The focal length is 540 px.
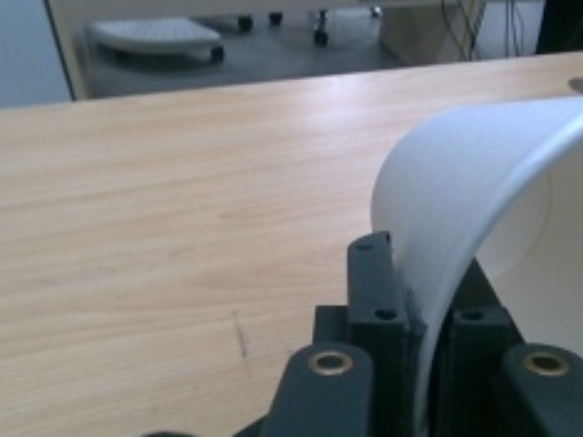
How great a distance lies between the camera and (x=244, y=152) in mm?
398

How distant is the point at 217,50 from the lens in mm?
2034

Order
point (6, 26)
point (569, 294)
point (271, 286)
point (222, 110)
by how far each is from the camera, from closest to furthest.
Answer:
point (569, 294)
point (271, 286)
point (222, 110)
point (6, 26)

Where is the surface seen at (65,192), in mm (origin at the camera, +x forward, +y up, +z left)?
(357, 16, 141)

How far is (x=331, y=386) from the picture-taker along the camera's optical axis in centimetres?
6.6

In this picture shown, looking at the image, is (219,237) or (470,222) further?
(219,237)

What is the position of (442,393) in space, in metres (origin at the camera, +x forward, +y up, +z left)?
(0.077, -0.026, -0.023)

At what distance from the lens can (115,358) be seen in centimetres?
25.2

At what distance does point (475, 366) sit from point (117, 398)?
0.647ft

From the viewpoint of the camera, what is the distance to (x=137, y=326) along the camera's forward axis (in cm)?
26.7

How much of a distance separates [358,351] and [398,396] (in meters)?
0.011

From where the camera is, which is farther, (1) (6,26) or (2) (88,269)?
(1) (6,26)

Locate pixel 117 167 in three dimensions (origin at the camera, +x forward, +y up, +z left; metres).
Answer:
(0.382, 0.034, 0.117)

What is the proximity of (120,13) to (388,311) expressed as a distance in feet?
4.983

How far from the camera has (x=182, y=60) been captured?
2.007 m

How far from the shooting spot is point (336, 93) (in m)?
0.483

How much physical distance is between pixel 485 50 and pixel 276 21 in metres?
0.925

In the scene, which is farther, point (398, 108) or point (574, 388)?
point (398, 108)

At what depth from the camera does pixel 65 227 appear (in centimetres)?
32.9

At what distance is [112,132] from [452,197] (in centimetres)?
37.1

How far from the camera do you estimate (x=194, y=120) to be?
17.24 inches

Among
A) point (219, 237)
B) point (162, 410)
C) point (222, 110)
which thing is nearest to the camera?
point (162, 410)

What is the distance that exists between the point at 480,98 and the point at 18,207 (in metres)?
0.377
